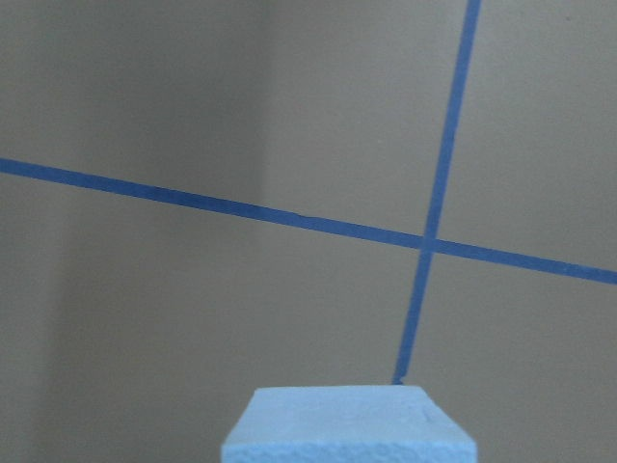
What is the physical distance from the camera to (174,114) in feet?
1.026

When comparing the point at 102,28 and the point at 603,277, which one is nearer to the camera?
the point at 102,28

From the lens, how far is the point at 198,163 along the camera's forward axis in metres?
0.315

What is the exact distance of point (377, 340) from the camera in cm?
33.0

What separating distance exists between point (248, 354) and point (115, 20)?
0.252 m

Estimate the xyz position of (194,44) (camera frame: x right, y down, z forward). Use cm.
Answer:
(-8.0, -13.1, 31.2)

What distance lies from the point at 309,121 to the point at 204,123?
7.4cm

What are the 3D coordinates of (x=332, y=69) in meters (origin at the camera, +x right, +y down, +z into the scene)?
(0.017, -0.116, 0.318)

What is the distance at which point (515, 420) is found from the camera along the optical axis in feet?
1.115

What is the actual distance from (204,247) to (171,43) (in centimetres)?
14.4

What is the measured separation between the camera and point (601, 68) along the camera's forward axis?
330 millimetres

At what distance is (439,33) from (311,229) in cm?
16.8

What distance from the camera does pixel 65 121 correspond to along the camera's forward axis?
308mm

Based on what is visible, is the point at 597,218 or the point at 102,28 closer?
the point at 102,28

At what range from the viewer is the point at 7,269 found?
1.021 feet

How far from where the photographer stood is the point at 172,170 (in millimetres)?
314

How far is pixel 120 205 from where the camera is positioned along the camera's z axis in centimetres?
31.4

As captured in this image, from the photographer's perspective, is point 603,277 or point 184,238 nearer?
point 184,238

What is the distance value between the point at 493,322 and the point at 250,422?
0.267 meters

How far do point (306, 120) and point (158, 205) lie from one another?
0.121m

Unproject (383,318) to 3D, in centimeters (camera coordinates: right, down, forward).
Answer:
(5.5, 6.3, 32.9)
